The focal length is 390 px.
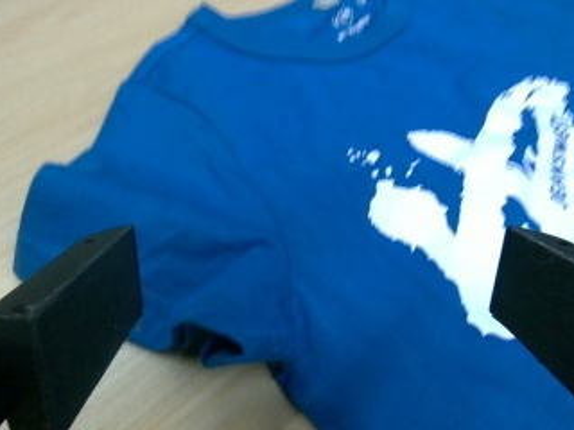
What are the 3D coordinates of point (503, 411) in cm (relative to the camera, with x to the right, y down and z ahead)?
(7.3, 6.7, 13.2)

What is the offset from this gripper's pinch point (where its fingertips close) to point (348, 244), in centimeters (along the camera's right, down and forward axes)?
(1.7, 0.4, 4.5)

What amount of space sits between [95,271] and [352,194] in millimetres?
120

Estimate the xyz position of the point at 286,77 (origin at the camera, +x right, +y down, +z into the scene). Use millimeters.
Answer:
(-1, -73, 207)

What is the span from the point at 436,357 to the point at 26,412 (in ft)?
0.41

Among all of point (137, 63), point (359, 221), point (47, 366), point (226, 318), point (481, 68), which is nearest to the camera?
point (47, 366)

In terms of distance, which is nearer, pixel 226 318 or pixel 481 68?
pixel 226 318

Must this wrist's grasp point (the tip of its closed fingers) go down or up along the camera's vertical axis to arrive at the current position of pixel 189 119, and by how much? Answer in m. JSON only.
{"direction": "up", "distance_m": 0.053}

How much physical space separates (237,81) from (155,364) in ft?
0.46

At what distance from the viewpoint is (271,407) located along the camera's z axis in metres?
0.13

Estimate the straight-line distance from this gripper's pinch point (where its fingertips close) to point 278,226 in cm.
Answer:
4.7

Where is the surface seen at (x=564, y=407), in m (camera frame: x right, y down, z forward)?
(0.095, 0.066, 0.133)

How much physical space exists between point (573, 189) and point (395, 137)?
0.277ft

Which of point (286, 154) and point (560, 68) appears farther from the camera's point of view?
point (560, 68)

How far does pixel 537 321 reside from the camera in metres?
0.08

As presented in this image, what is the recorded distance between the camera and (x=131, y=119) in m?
0.18

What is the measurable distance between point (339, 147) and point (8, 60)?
0.610ft

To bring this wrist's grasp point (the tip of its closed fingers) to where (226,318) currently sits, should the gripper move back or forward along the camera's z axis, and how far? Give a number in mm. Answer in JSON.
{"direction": "forward", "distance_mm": 19}

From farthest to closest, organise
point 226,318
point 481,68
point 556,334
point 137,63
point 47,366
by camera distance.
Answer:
point 481,68, point 137,63, point 226,318, point 556,334, point 47,366

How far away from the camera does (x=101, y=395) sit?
0.13 meters

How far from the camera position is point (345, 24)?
23.4 cm

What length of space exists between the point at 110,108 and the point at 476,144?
177 mm

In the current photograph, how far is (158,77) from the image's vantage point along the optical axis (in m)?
0.19

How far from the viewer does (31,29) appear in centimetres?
22.2

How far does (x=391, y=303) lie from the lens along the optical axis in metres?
0.15

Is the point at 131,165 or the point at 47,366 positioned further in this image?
the point at 131,165

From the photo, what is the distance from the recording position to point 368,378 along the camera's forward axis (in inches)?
5.25
